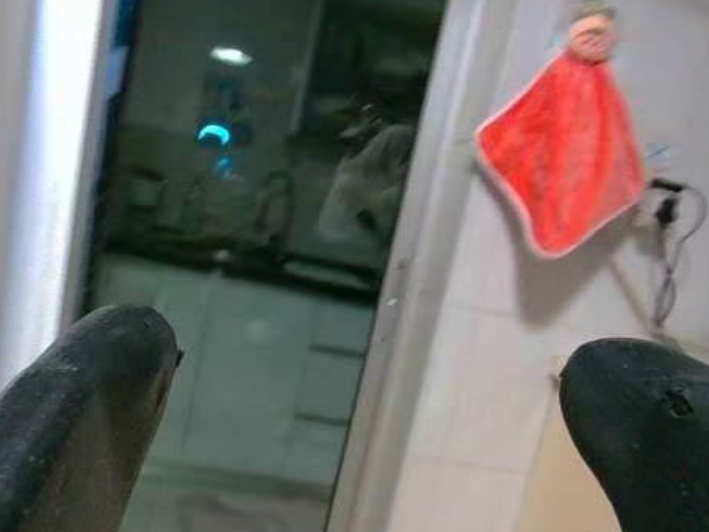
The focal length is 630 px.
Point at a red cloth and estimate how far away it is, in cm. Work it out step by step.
Position in the image: (568, 147)
Edges: (537, 74), (619, 215)
Span in pixels = sqrt((619 - 537)^2 + (215 - 74)^2) = 163 px
Physical span: about 23.8 cm
Depth = focal length * physical span / span in pixels = 630 * 23.8 / 163 = 92.0 cm
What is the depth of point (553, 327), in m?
0.97
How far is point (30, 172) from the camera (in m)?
0.27
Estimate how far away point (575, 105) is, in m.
0.92
